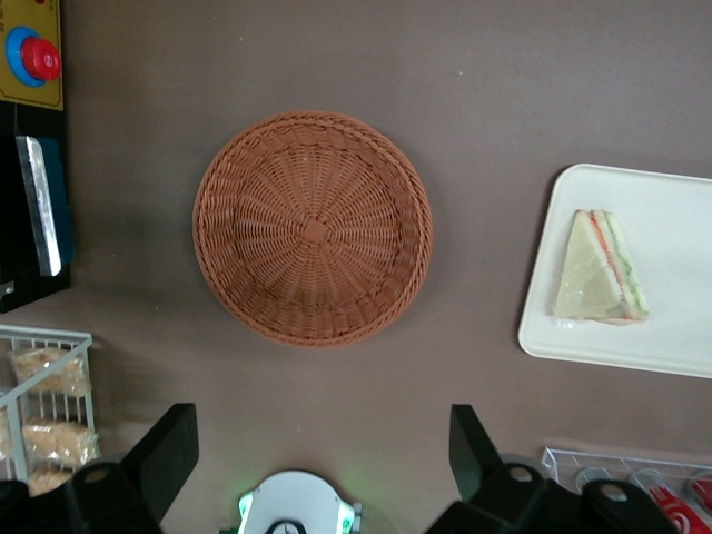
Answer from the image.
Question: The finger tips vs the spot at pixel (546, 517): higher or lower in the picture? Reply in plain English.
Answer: The finger tips are higher in the picture.

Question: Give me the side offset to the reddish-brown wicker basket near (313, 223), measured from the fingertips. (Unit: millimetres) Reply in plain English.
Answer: The lateral shift required before the jaws line up with the reddish-brown wicker basket near (313, 223) is 45 millimetres left.

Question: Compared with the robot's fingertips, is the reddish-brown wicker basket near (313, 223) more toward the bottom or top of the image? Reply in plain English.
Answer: The reddish-brown wicker basket near (313, 223) is nearer the top of the image than the robot's fingertips.

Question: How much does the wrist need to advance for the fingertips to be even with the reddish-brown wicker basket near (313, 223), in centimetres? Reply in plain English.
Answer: Depth-wise, along the approach, the reddish-brown wicker basket near (313, 223) lies in front of the fingers by 41.3 centimetres.

